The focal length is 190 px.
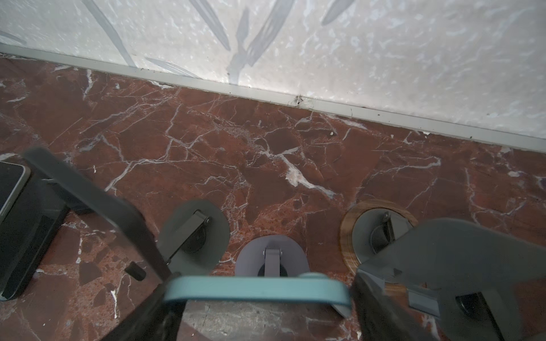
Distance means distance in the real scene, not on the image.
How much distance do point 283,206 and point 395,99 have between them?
0.221 m

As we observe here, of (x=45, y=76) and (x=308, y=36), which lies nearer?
(x=308, y=36)

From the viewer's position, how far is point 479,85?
0.764ft

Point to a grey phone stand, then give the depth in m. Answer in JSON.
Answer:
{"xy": [272, 256], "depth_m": 0.209}

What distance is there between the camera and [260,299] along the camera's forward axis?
0.065m

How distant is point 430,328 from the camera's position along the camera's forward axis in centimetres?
18.8

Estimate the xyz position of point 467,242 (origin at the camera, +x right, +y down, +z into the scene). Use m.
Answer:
(0.112, 0.037, 0.106)

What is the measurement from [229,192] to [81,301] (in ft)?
0.643

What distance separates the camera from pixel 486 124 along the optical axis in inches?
10.76

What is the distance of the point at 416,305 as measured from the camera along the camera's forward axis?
163mm

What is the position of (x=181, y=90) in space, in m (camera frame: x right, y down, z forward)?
(-0.137, -0.124, 0.313)

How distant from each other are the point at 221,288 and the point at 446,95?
343mm

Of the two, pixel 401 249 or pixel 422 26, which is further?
pixel 422 26

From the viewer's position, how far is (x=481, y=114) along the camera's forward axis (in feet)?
0.869

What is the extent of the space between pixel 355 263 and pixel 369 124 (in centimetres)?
17.4

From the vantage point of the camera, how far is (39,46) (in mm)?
388

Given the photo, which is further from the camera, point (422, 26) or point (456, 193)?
point (456, 193)

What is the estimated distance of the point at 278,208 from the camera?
0.777ft
